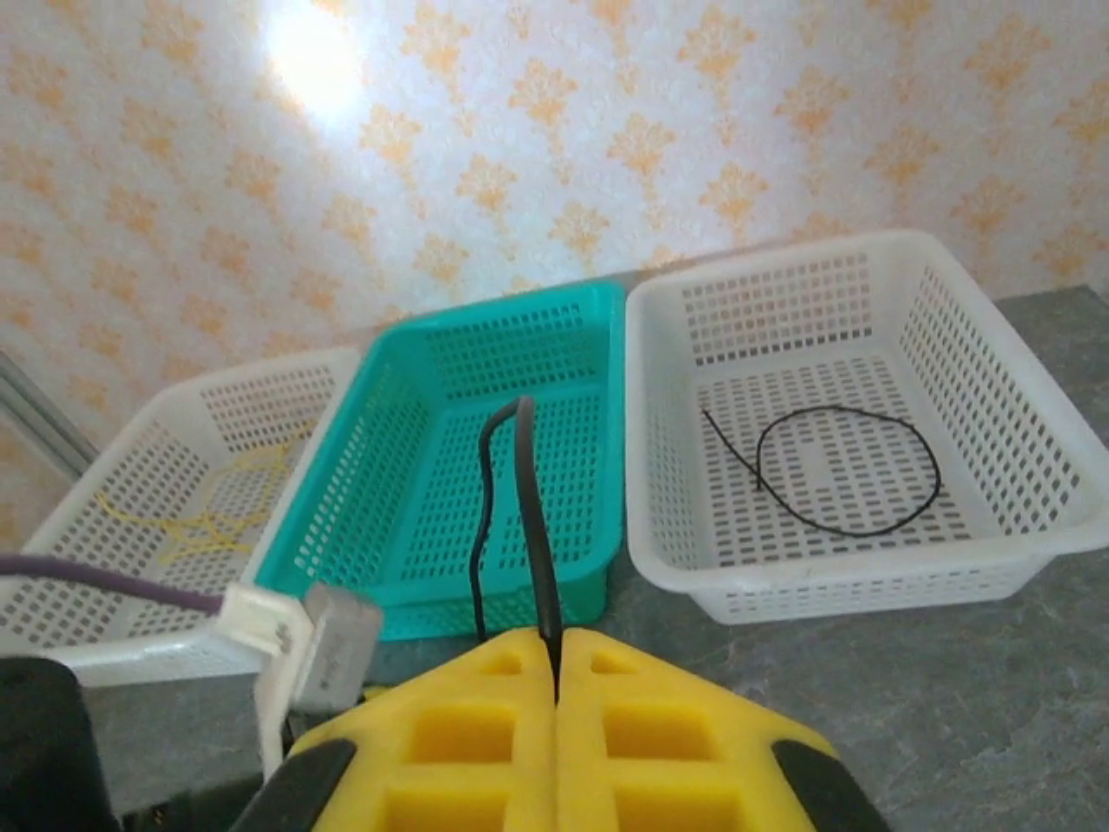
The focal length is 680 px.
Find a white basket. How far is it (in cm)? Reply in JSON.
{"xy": [872, 321], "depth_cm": 61.8}
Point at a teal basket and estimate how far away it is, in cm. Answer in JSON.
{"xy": [378, 524], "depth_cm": 59.7}
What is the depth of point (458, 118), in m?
0.584
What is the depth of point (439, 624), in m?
0.491
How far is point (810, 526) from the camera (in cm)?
49.8
